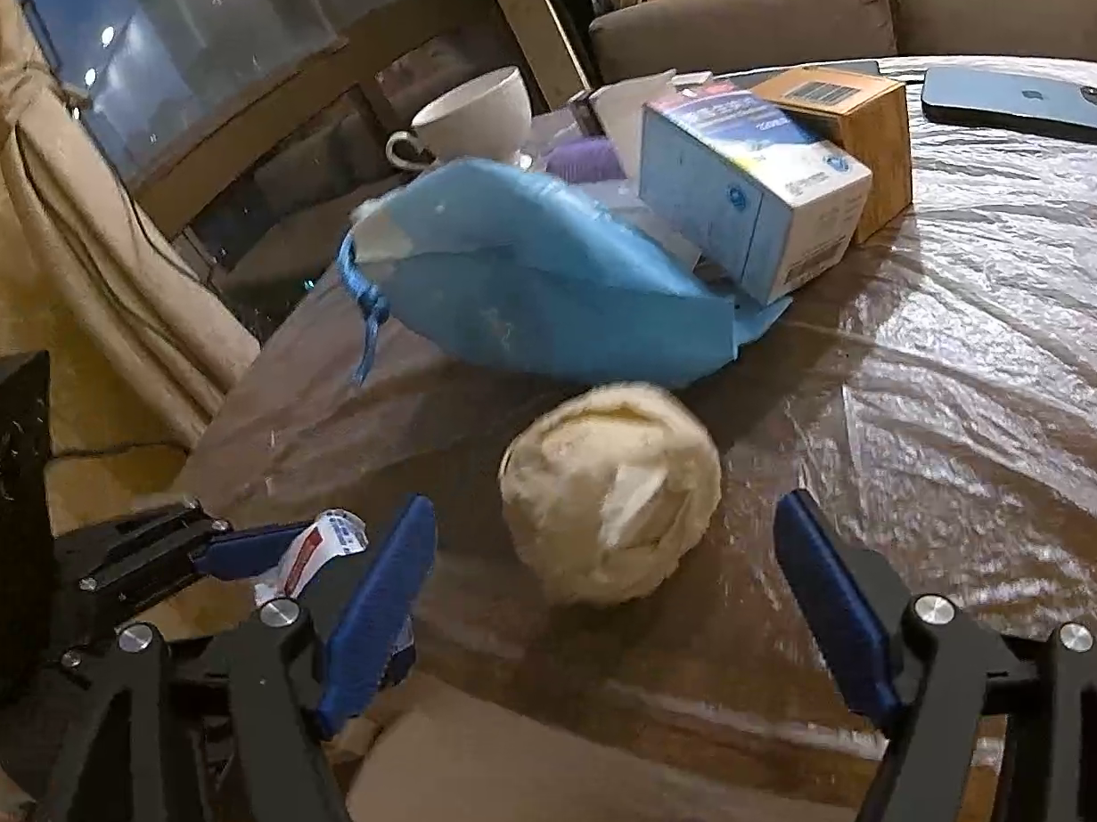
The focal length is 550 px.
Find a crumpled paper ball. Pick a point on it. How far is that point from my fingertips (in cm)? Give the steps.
Where the fingertips would meet: pixel (614, 521), depth ~ 12.9 cm
Crumpled paper ball: pixel (612, 492), depth ~ 11.1 cm
Ahead = object depth - fingertip depth = 11.1 - 12.9 = -1.8 cm
Right of the fingertips ~ 0.0 cm
Down from the fingertips ~ -1.1 cm
Total distance = sqrt(ahead**2 + right**2 + down**2) = sqrt((-1.8)**2 + 0.0**2 + (-1.1)**2) = 2.1 cm
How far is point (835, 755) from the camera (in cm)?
9.6
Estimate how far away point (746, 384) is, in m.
0.180
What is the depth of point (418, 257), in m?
0.176
